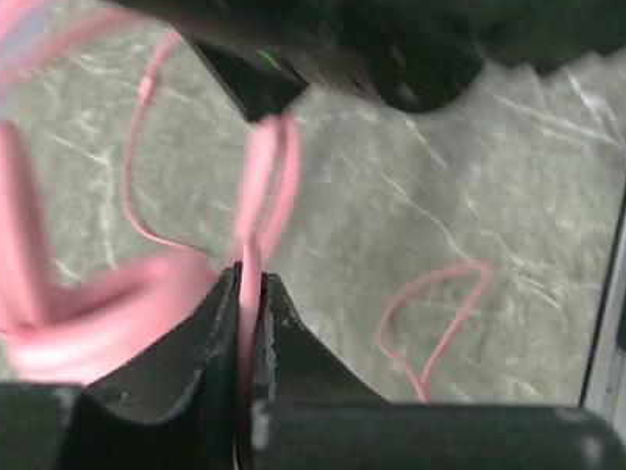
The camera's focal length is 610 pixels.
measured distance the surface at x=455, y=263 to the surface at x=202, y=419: 0.46 meters
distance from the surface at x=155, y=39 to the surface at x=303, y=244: 0.33 meters
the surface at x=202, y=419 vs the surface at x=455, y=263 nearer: the surface at x=202, y=419
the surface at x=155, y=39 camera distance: 0.70 meters
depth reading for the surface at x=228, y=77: 0.26 meters
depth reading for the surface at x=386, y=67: 0.18 meters
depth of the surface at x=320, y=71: 0.18 meters
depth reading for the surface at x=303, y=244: 0.57 meters
